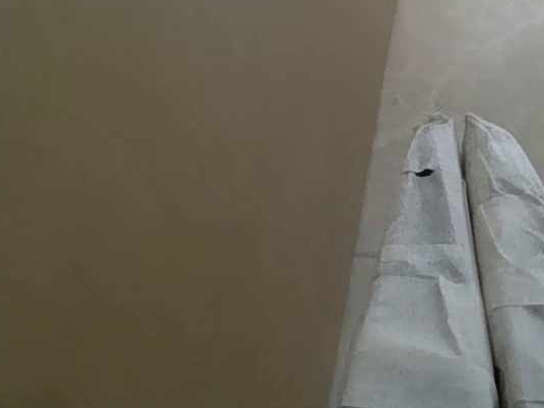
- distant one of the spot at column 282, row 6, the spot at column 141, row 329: the spot at column 282, row 6
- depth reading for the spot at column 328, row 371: 74.6 cm
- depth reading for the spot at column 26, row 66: 22.1 cm
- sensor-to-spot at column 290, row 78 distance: 51.7 cm
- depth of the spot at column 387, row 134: 100.1 cm
